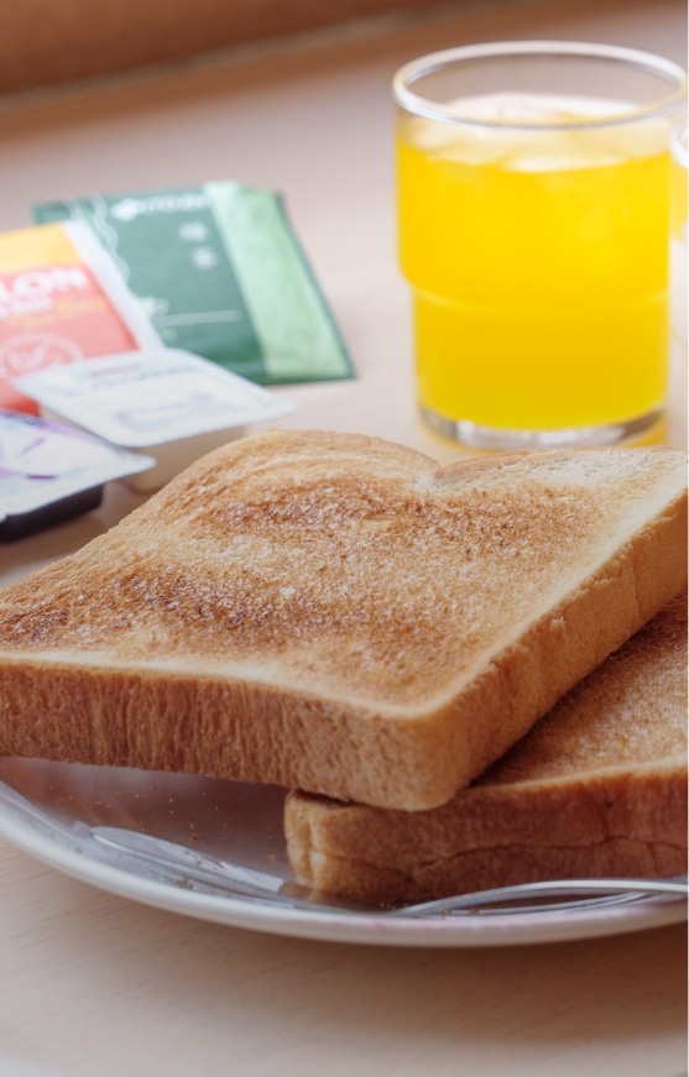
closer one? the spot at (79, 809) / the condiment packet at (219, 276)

The spot at (79, 809)

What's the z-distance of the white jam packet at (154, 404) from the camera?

About 0.474 m

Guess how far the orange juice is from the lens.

About 0.456 m

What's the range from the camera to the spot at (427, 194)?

About 0.467 m

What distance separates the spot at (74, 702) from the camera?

About 0.360 m

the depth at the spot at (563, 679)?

About 0.357 m

